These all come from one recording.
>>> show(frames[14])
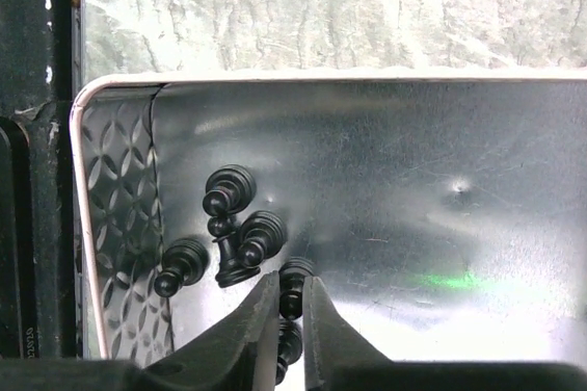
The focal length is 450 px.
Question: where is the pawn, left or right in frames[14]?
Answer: Left.

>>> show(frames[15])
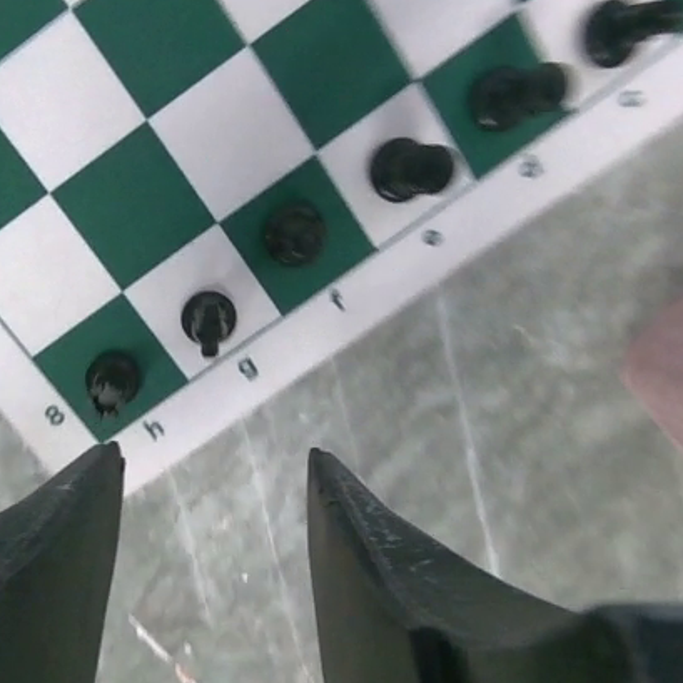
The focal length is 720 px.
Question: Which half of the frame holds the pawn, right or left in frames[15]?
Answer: Right.

